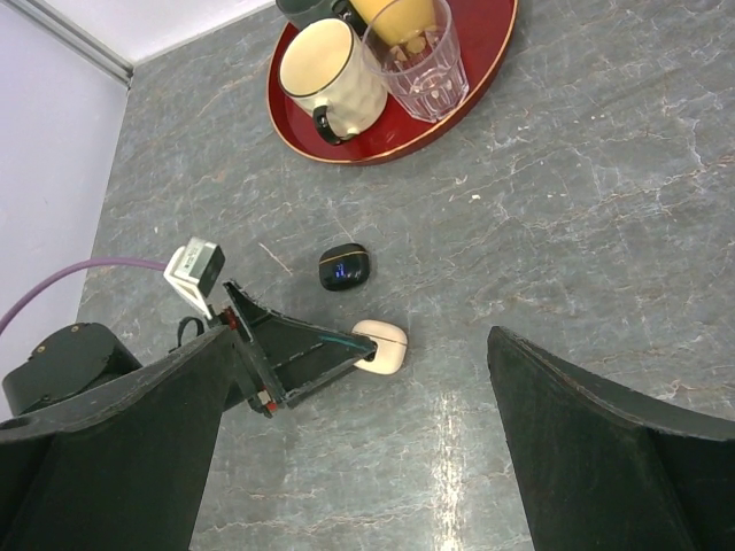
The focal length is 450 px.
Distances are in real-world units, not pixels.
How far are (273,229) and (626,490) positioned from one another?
0.483 meters

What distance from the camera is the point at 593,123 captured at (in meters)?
0.380

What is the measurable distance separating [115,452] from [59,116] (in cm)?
85.8

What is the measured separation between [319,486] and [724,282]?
1.186 feet

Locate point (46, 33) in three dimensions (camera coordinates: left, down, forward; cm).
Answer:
(52.0, -39.6, 72.5)

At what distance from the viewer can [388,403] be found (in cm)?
40.0

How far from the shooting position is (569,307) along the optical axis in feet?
1.153

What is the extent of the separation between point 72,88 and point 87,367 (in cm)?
69.9

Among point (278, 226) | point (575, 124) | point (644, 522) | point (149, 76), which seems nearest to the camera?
point (644, 522)

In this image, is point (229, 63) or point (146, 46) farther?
point (146, 46)

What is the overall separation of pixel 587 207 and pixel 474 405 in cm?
18.7

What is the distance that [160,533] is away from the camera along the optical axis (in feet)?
0.317

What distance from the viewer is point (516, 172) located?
1.317 feet

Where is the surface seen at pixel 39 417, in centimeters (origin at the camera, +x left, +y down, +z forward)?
(5.8, 2.5, 7.9)

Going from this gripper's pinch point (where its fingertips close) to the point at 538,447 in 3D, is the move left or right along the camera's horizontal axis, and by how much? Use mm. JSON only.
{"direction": "right", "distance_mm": 43}

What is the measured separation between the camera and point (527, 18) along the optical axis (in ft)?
1.435

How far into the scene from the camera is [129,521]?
8.4 cm

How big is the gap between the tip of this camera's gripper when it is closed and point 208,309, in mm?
236

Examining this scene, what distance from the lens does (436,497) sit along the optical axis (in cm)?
36.0

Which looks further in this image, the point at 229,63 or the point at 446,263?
the point at 229,63

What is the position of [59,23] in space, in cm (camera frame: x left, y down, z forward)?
(50.0, -41.3, 72.5)

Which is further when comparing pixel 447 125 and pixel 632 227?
pixel 447 125

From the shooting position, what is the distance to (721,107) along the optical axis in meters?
0.338

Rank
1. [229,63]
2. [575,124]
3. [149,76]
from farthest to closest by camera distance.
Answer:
[149,76] → [229,63] → [575,124]

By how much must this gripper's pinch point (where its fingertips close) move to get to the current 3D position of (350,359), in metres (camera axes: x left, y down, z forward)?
(0.009, 0.044, 0.200)

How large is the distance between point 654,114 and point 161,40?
75.5 cm

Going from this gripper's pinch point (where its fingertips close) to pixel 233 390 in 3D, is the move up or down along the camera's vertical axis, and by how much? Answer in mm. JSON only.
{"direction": "down", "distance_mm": 67}
